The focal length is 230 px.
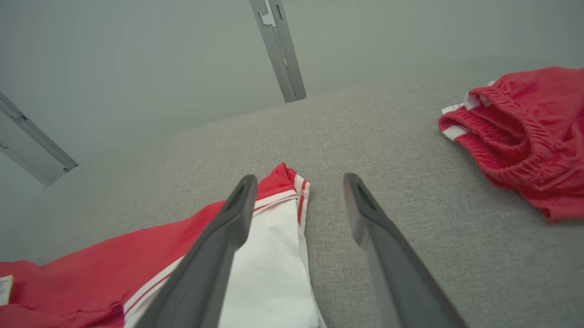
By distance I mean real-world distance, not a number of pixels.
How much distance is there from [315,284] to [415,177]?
13.0cm

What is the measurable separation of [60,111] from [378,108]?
1.084 m

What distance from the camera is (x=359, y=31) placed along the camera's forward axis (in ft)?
1.977

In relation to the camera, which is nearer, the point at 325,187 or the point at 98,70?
the point at 325,187

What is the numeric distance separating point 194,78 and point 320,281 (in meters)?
0.719

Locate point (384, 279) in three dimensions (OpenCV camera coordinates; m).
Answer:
(0.027, 0.034, 0.065)

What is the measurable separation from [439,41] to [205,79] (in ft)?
2.257

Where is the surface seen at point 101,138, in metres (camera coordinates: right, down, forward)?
(-0.757, -0.095, 0.865)

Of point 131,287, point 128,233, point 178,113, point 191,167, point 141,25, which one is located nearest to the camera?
point 131,287

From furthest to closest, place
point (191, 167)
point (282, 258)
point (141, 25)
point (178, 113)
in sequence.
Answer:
1. point (178, 113)
2. point (141, 25)
3. point (191, 167)
4. point (282, 258)

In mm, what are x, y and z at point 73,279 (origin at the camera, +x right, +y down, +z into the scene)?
(-231, 124, 224)

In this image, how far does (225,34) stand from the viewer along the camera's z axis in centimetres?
62.1

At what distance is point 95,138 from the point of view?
2.830 feet

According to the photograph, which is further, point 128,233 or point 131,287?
point 128,233

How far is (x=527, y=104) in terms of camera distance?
0.625 feet

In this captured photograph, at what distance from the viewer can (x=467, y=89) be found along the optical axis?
294 mm

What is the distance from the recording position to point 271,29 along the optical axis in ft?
2.000

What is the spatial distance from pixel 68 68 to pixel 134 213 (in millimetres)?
742

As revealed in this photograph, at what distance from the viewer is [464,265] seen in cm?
15.0

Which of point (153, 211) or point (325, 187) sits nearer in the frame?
point (325, 187)

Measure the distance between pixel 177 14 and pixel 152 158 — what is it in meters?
0.439

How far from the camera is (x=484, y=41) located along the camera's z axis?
1.946 ft

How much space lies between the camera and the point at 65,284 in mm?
224
